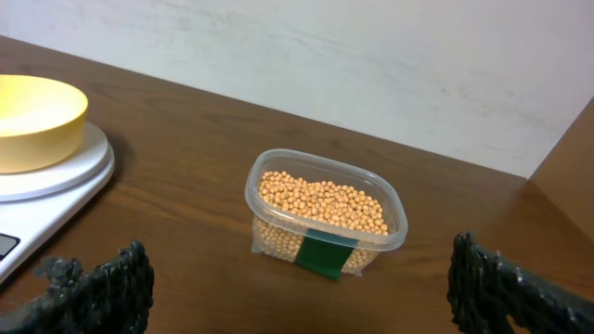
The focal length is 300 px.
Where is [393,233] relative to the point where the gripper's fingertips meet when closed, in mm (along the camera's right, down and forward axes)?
(95, 30, 193)

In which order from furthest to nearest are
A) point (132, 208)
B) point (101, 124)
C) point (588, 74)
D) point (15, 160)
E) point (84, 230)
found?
1. point (588, 74)
2. point (101, 124)
3. point (132, 208)
4. point (84, 230)
5. point (15, 160)

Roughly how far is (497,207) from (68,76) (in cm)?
76.7

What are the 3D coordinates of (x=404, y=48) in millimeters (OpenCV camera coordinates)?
(202, -214, 551)

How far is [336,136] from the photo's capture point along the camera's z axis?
1.899 feet

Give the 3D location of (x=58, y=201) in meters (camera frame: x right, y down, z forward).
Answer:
(-0.210, 0.032, 0.265)

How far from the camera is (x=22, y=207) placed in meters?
0.253

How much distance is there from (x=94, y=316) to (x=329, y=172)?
29.4 cm

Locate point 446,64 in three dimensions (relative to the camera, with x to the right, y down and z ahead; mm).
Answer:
(287, -190, 562)

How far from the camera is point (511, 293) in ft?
0.217

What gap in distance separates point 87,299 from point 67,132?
0.832 ft

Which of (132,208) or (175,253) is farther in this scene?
(132,208)

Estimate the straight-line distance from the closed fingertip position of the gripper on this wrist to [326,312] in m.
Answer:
0.200

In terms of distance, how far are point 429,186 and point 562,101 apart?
1.172ft

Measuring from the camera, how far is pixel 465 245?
85 mm

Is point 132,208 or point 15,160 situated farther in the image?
point 132,208

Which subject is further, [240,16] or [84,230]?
[240,16]

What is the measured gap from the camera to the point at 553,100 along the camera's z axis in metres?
0.593

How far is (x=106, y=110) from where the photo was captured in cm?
45.2

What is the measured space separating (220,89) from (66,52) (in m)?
0.294

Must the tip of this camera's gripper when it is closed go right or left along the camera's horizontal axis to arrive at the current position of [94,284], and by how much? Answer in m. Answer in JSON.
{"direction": "left", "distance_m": 0.049}

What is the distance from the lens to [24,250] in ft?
0.743

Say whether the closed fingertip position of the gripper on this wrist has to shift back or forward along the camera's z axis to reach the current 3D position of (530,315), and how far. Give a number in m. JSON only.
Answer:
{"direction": "back", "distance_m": 0.034}

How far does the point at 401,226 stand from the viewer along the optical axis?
11.12 inches

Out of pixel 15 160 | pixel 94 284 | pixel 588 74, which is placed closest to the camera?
pixel 94 284

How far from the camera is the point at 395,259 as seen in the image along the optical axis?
0.342 metres

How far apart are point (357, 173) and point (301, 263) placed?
120 millimetres
